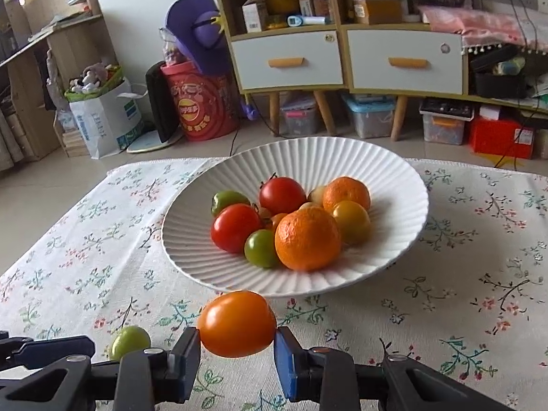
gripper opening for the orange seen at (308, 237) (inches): 1.6
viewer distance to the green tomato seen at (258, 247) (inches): 9.3
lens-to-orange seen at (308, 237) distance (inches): 8.1
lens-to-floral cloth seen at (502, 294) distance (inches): 7.8
